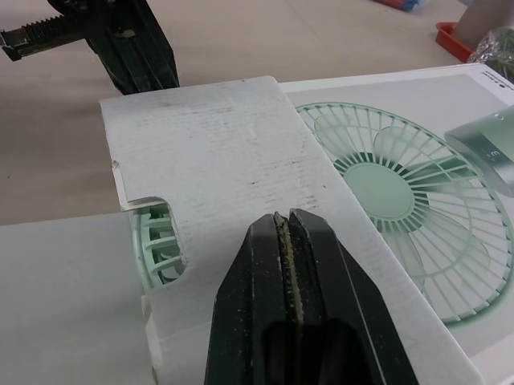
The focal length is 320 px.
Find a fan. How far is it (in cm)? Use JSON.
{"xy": [443, 222], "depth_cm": 11.8}
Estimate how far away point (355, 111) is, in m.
0.16
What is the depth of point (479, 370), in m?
0.09
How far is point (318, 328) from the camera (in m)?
0.06
